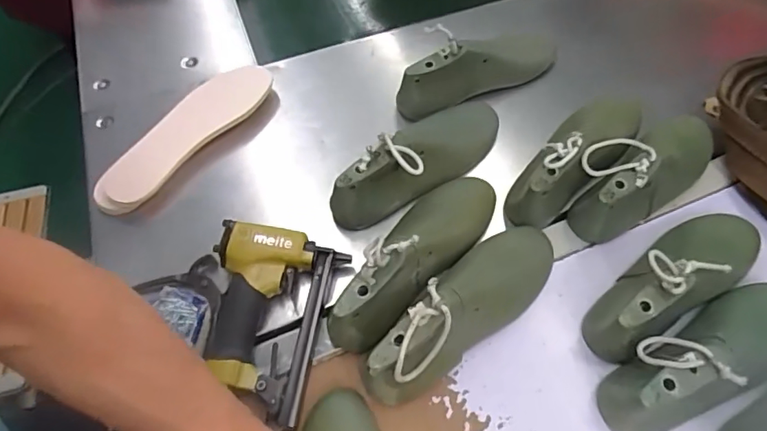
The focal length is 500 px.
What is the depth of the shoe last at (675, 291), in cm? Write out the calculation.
Edge pixels: (584, 343), (753, 225)
Physical size ≈ 22.2 cm
Size in pixels = √((753 - 584)² + (343 - 225)²) = 206 px
Distance = focal length · physical size / size in pixels = 500 · 22.2 / 206 = 53.9 cm
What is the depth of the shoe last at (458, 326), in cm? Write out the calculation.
Edge pixels: (365, 386), (548, 237)
Physical size ≈ 24.0 cm
Size in pixels = √((548 - 365)² + (386 - 237)²) = 236 px
Distance = focal length · physical size / size in pixels = 500 · 24.0 / 236 = 50.8 cm
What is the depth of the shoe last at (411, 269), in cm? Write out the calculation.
Edge pixels: (486, 181), (330, 340)
Physical size ≈ 23.1 cm
Size in pixels = √((486 - 330)² + (340 - 181)²) = 223 px
Distance = focal length · physical size / size in pixels = 500 · 23.1 / 223 = 51.8 cm
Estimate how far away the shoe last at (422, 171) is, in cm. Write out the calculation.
Edge pixels: (330, 206), (497, 114)
Physical size ≈ 23.2 cm
Size in pixels = √((497 - 330)² + (206 - 114)²) = 191 px
Distance = focal length · physical size / size in pixels = 500 · 23.2 / 191 = 60.7 cm
